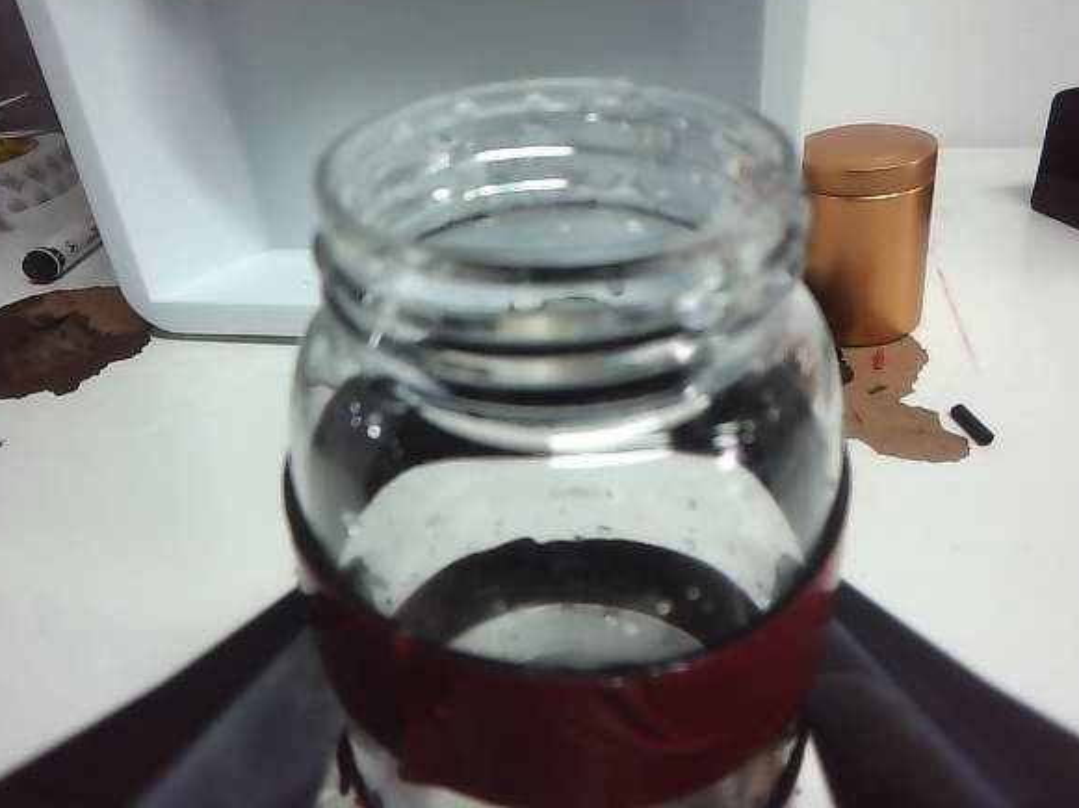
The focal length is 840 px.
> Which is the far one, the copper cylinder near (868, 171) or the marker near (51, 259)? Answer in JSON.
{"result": "marker"}
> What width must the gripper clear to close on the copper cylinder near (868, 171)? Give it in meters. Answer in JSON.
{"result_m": 0.040}
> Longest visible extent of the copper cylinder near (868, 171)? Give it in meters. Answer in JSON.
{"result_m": 0.075}
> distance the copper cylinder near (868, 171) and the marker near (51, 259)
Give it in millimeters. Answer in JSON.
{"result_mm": 363}
